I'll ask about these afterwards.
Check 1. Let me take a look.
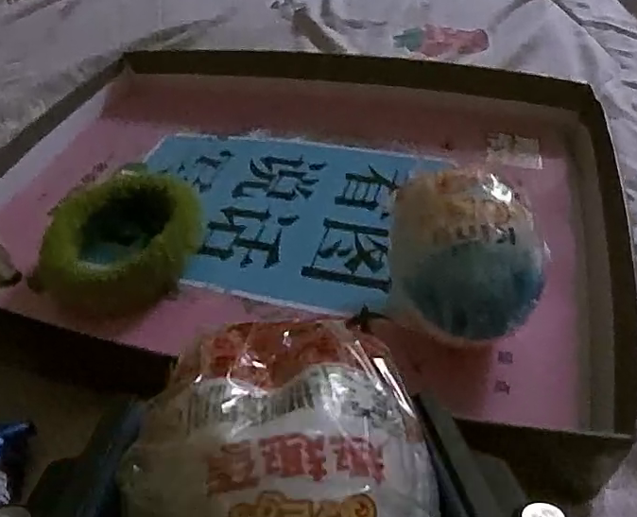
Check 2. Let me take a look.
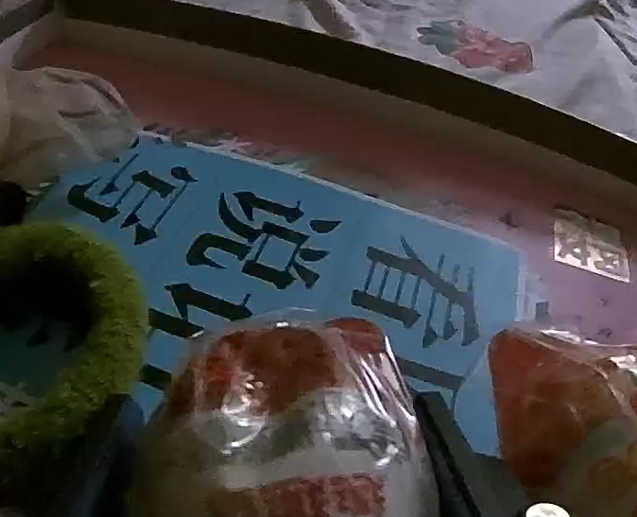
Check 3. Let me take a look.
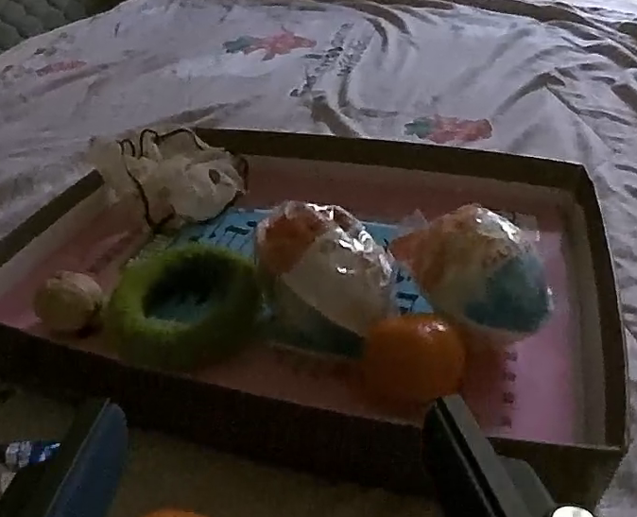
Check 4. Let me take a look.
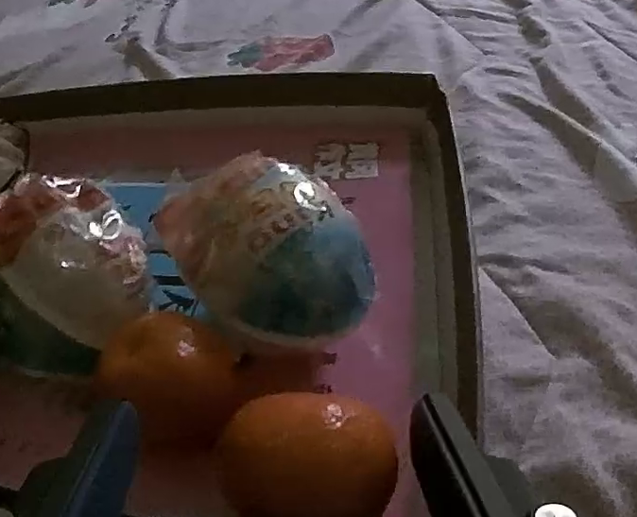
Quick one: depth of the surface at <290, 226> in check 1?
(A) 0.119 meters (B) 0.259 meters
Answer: (B) 0.259 meters
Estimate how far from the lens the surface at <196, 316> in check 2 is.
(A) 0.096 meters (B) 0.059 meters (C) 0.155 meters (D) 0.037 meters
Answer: (C) 0.155 meters
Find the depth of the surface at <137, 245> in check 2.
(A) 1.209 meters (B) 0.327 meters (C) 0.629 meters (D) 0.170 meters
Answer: (D) 0.170 meters
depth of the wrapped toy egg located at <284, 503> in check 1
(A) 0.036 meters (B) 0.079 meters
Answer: (B) 0.079 meters
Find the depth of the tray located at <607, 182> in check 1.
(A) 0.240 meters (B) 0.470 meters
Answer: (A) 0.240 meters
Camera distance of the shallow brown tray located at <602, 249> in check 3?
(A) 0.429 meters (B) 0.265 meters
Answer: (B) 0.265 meters
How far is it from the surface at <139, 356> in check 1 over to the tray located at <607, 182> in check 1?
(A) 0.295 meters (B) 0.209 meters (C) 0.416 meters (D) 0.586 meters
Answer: (B) 0.209 meters
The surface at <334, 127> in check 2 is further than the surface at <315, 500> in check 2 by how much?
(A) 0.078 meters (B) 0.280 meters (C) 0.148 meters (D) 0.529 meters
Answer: (C) 0.148 meters
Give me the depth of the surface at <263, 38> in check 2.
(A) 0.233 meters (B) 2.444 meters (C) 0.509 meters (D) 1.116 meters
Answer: (A) 0.233 meters
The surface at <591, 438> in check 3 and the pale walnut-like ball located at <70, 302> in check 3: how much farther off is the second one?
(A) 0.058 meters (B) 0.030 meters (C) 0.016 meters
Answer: (A) 0.058 meters
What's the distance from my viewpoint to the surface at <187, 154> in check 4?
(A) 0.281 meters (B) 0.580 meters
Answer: (A) 0.281 meters
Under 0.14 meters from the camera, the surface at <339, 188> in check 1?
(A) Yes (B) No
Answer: (B) No
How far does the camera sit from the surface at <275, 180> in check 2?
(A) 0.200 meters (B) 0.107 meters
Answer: (A) 0.200 meters
